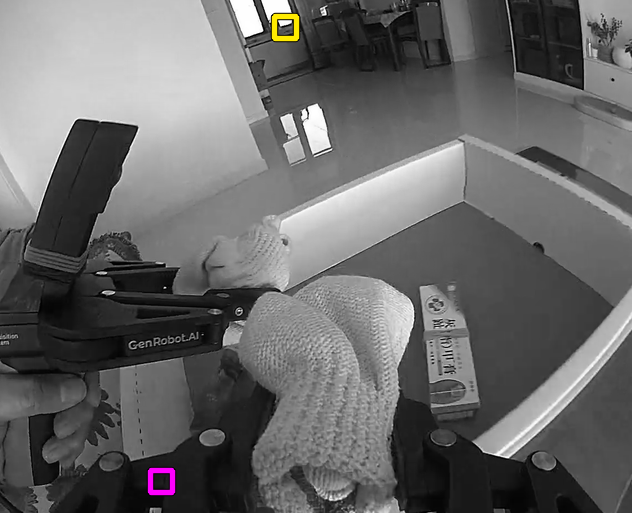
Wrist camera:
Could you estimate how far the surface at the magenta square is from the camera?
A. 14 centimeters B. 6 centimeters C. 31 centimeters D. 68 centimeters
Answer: B. 6 centimeters
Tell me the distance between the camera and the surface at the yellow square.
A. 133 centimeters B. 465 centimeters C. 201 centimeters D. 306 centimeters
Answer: B. 465 centimeters
